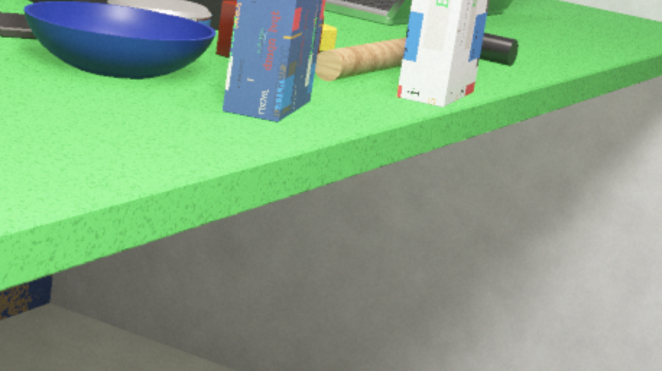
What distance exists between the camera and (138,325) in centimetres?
247.9

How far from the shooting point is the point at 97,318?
2522 millimetres

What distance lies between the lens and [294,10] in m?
0.893

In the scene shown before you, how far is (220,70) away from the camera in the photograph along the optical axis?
41.88 inches

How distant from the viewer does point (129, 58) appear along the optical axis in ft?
3.093

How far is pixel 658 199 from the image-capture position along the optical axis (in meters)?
1.970

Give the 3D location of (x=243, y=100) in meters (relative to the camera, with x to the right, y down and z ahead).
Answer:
(-0.059, -0.058, 0.915)

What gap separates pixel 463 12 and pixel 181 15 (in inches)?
8.95

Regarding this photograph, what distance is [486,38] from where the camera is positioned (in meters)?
1.304

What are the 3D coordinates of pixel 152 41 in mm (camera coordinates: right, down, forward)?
(-123, -100, 937)

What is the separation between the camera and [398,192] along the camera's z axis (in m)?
2.179

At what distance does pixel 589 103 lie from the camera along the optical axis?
6.554 feet

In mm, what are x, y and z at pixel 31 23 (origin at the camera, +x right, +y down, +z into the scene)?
(-211, -114, 962)
